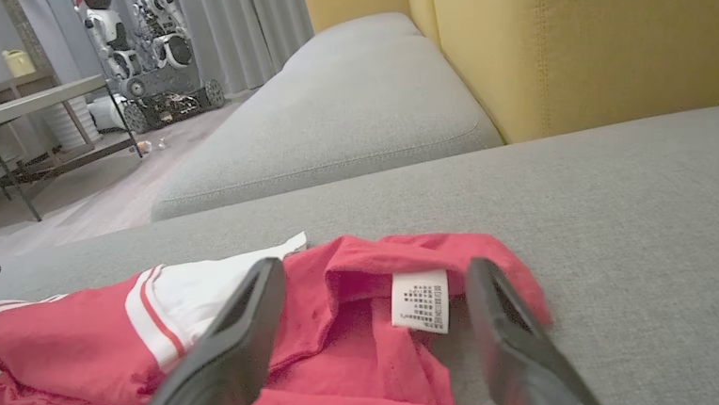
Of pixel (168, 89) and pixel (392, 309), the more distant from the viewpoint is pixel (168, 89).
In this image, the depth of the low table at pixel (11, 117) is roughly 187 centimeters.
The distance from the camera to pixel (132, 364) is 23 centimeters.
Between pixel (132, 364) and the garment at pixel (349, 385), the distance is 11 centimeters.
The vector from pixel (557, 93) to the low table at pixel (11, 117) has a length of 209 centimeters.
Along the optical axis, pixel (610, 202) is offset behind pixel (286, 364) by 7 centimeters.
